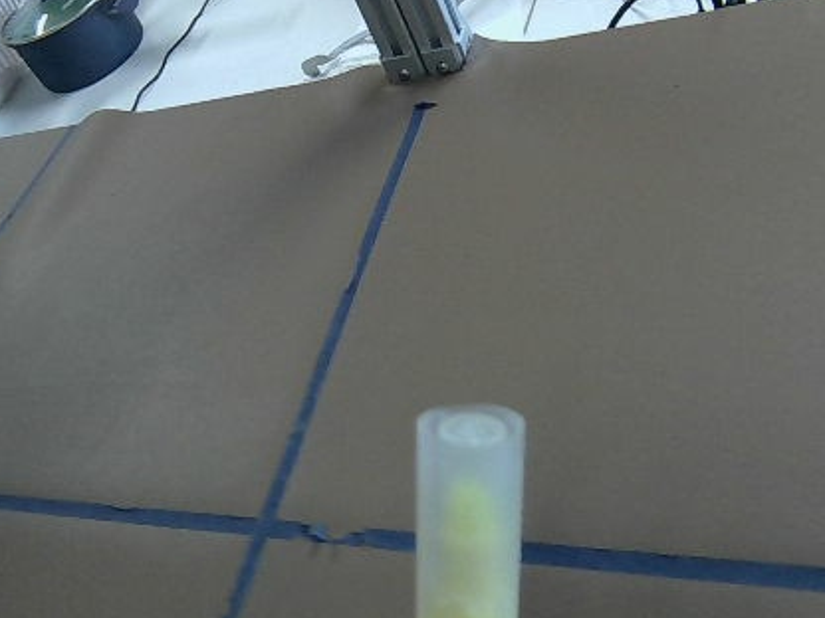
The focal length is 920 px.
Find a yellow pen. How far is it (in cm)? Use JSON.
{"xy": [471, 448], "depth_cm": 13.0}
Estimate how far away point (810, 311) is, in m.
0.435
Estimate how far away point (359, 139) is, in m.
0.688
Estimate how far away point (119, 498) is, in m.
0.532
